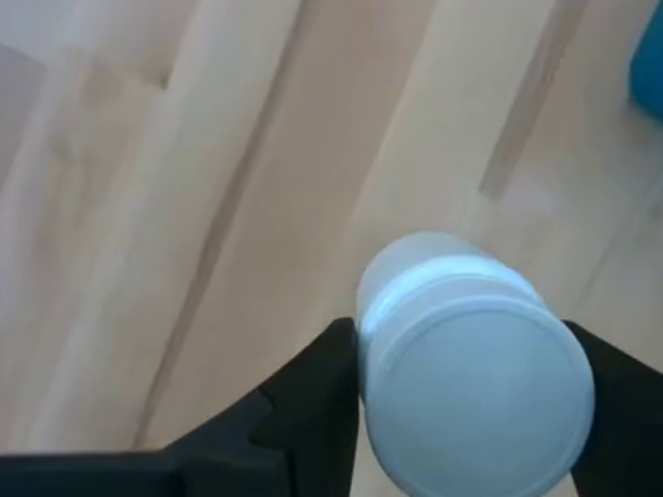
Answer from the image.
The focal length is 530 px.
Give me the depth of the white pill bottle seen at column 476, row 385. About 7.8 cm
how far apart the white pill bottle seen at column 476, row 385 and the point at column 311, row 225 About 17.7 cm
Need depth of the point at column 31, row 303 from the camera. About 26.6 cm
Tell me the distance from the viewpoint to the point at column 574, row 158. About 23.3 cm
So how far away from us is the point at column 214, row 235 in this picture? About 25.4 cm
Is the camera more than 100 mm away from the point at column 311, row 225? Yes
